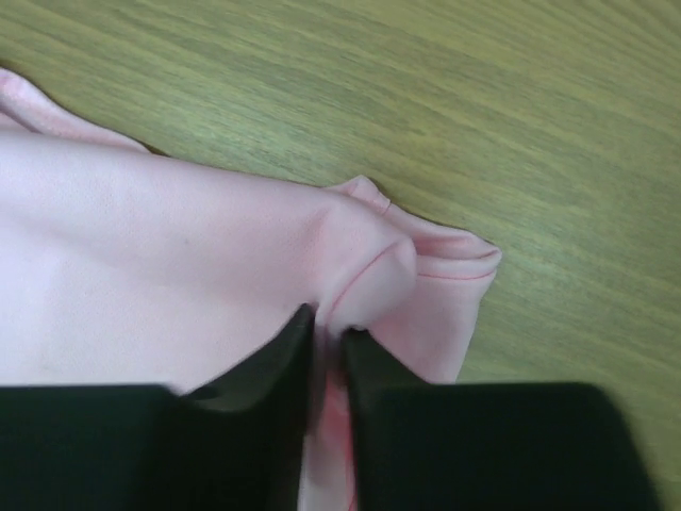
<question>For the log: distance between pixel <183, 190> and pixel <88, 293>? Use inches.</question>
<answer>2.7</answer>
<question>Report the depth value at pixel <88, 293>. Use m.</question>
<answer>0.186</answer>
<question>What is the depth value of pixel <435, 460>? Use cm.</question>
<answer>3.0</answer>
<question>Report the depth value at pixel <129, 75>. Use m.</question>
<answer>0.173</answer>
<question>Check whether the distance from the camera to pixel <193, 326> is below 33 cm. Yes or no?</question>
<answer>Yes</answer>
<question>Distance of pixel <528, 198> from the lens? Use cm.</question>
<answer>15.7</answer>
